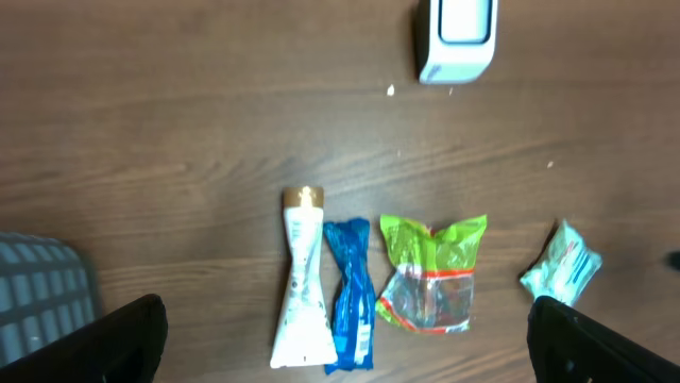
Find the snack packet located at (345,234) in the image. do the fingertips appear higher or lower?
In the image, the fingertips appear lower than the snack packet located at (345,234).
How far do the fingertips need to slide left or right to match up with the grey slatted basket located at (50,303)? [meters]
Looks like 0.250 meters left.
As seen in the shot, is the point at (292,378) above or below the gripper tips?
The point at (292,378) appears below the gripper tips in the shot.
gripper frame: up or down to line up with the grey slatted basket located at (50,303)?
It's down in the gripper's frame.
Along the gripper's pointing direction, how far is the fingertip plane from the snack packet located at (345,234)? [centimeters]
Around 28.9 centimeters to go.
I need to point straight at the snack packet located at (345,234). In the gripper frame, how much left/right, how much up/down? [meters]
You'd move 0.005 meters right and 0.162 meters down.
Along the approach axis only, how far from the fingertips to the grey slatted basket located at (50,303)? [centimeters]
Estimated 15.1 centimeters.
